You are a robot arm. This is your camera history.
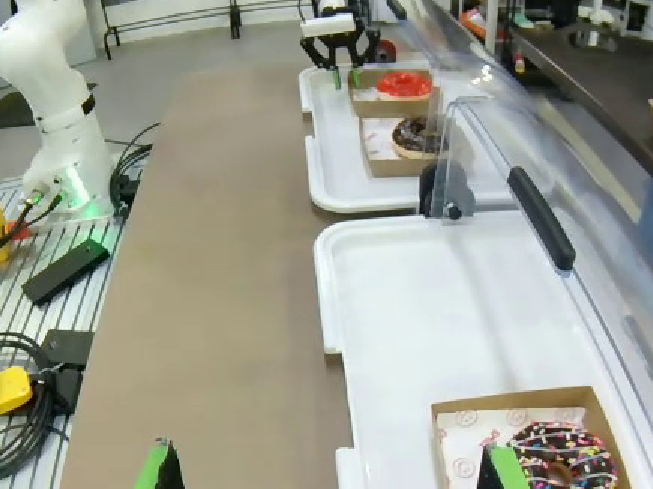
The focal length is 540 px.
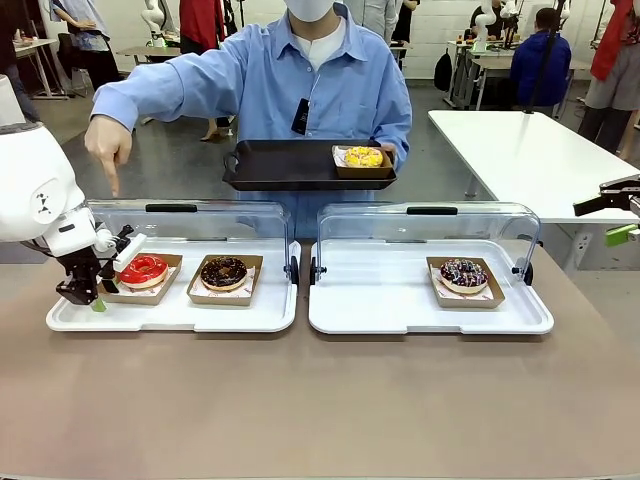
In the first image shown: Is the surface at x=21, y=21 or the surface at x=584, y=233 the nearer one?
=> The surface at x=584, y=233.
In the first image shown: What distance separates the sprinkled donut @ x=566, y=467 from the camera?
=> 352mm.
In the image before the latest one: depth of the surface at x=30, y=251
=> 884mm.
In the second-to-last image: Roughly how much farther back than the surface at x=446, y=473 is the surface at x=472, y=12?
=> 2837mm.
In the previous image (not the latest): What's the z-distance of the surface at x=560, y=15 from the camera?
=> 2914mm.
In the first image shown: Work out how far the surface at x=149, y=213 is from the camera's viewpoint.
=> 689mm.
